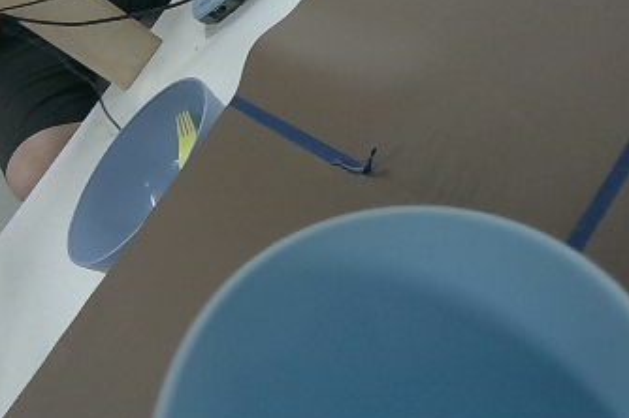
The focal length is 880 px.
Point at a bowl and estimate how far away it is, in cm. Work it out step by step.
Position in the image: (140, 166)
Endpoints: (73, 261), (198, 80)
Size in pixels = √((198 − 73)² + (261 − 80)²) = 220 px
Real size ≈ 19.6 cm
Distance from the camera = focal length × real size / size in pixels = 880 × 19.6 / 220 = 78.4 cm
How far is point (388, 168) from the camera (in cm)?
49.4
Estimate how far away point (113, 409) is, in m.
0.563
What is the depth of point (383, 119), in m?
0.528
